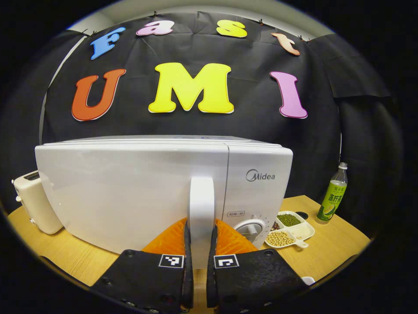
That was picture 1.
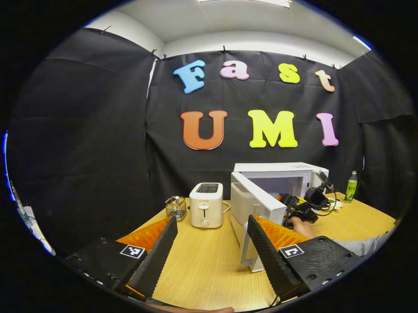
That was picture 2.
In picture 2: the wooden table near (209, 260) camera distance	29 centimetres.
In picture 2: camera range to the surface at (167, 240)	10 centimetres.
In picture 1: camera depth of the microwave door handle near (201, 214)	11 centimetres.
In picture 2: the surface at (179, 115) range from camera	94 centimetres.
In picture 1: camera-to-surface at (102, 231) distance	13 centimetres.
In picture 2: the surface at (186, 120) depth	94 centimetres.
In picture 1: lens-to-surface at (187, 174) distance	13 centimetres.
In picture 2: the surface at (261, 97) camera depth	88 centimetres.
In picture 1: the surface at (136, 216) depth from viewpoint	13 centimetres.
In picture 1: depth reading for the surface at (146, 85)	49 centimetres.
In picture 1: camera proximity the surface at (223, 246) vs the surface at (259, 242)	The surface at (223, 246).
